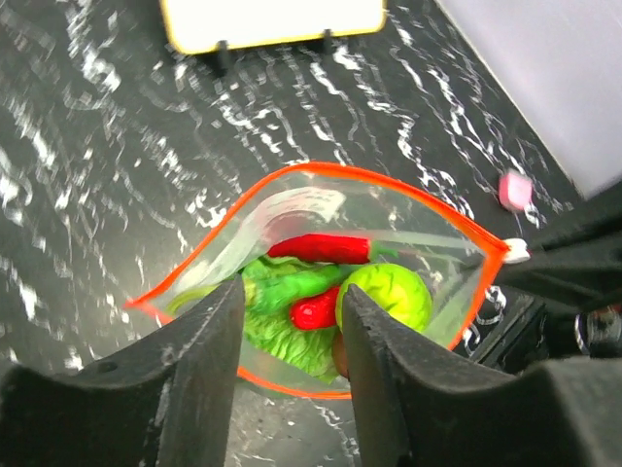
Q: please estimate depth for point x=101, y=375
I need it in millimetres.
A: 67 mm
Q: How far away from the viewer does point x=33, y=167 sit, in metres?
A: 0.400 m
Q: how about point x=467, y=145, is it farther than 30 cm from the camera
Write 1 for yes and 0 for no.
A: 1
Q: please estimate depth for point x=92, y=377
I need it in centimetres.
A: 6.6 cm
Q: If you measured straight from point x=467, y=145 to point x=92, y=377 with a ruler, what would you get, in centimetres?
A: 64.3 cm
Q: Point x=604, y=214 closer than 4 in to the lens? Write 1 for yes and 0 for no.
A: 0
